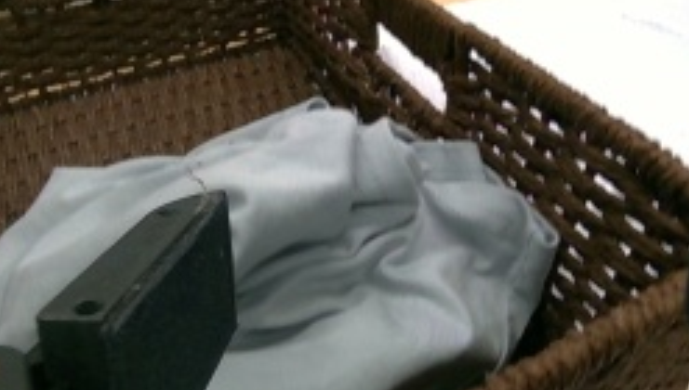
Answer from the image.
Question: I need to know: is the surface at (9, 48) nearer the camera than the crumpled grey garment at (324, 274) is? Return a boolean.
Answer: false

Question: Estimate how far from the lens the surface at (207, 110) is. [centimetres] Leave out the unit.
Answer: 39.6

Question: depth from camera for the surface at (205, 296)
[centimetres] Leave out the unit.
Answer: 9.1

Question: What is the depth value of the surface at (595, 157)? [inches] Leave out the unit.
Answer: 7.4

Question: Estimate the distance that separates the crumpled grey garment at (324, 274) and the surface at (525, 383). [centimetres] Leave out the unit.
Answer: 7.7

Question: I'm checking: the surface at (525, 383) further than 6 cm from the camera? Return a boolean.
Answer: true

